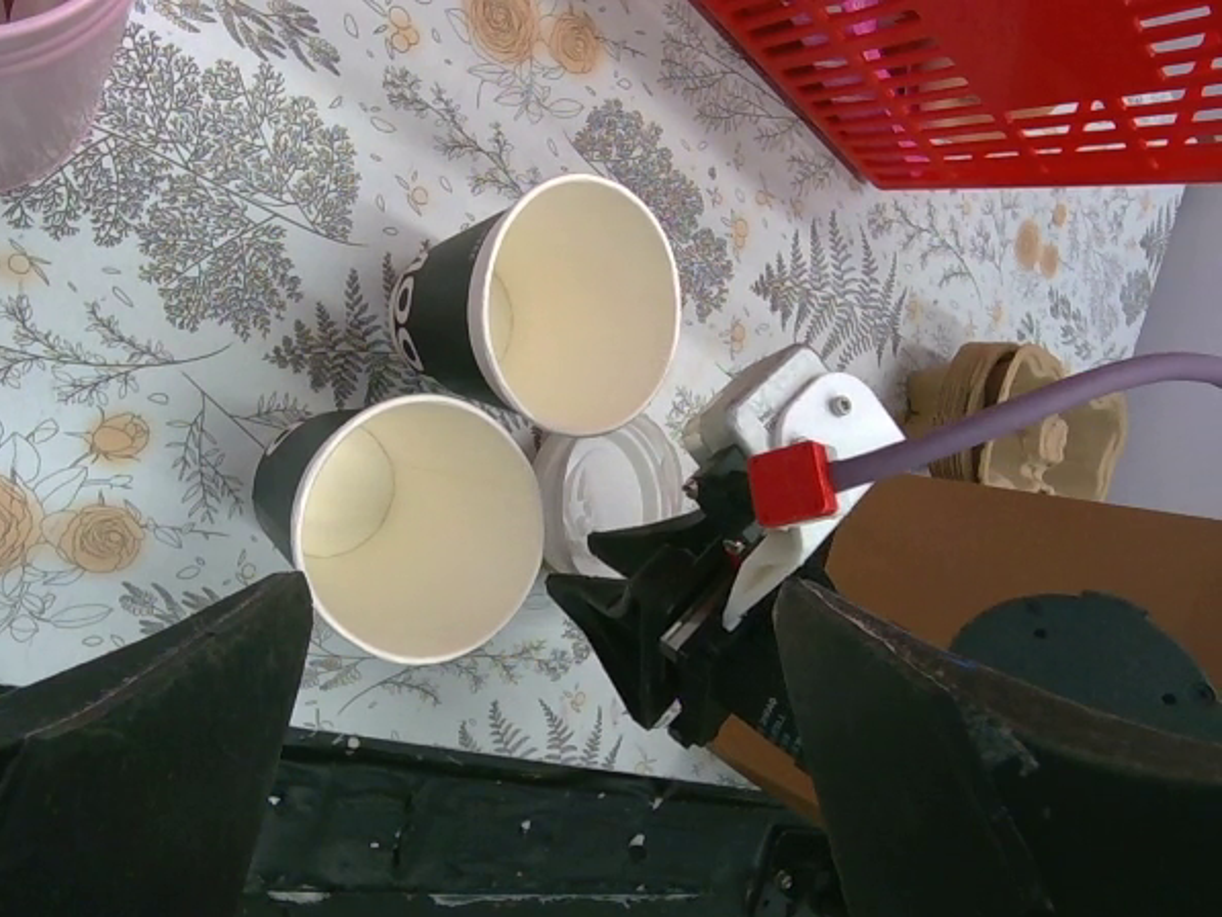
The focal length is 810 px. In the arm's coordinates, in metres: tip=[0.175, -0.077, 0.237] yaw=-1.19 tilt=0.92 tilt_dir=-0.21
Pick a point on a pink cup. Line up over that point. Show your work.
Pink cup: at (5, 97)
Going straight down, the gripper lands at: (278, 494)
Error right in the picture ≈ -0.072 m
Error up in the picture ≈ 0.102 m
Picture right, in the arm's axes = (cos(yaw), sin(yaw)) = (cos(-1.19), sin(-1.19)) = (0.372, -0.928)
Picture up, in the arm's axes = (-sin(yaw), cos(yaw)) = (0.928, 0.372)
Move = error right * picture right + error up * picture up = -0.072 * (0.372, -0.928) + 0.102 * (0.928, 0.372) = (0.068, 0.105) m
New position = tip + move = (0.175, -0.077) + (0.068, 0.105) = (0.243, 0.028) m
Length of the move = sqrt(0.068^2 + 0.105^2) = 0.125 m
Lined up before the move (within 0.02 m)? 0.125 >= 0.02, so no
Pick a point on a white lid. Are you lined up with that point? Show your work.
White lid: at (604, 482)
Going straight down, the gripper lands at: (278, 494)
Error right in the picture ≈ 0.177 m
Error up in the picture ≈ -0.013 m
Picture right, in the arm's axes = (cos(yaw), sin(yaw)) = (cos(-1.19), sin(-1.19)) = (0.372, -0.928)
Picture up, in the arm's axes = (-sin(yaw), cos(yaw)) = (0.928, 0.372)
Move = error right * picture right + error up * picture up = 0.177 * (0.372, -0.928) + (-0.013) * (0.928, 0.372) = (0.054, -0.169) m
New position = tip + move = (0.175, -0.077) + (0.054, -0.169) = (0.229, -0.246) m
Length of the move = sqrt(0.054^2 + (-0.169)^2) = 0.177 m
Lined up (within 0.02 m)? 0.177 >= 0.02, so no
